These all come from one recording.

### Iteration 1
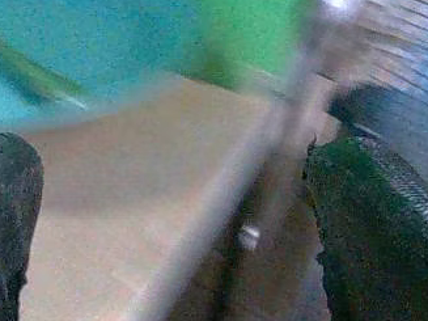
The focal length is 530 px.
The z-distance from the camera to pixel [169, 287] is 9.9 inches.
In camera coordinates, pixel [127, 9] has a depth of 11.8 inches.
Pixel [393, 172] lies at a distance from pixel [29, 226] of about 2.4 inches.

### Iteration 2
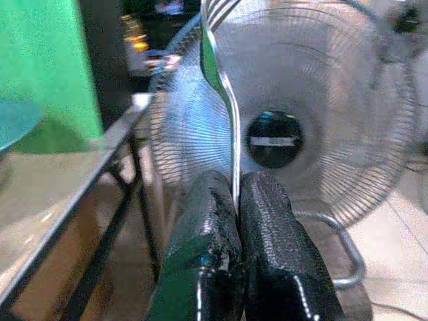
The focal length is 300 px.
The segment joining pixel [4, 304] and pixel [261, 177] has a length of 10.6 inches.
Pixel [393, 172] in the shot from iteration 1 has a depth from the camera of 3.3 inches.
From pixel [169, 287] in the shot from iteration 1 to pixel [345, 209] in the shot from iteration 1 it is 6.9 inches.
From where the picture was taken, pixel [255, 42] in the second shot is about 16.2 inches away.
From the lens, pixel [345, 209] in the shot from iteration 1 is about 3.5 inches away.
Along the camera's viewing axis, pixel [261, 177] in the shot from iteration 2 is 3.5 inches out.
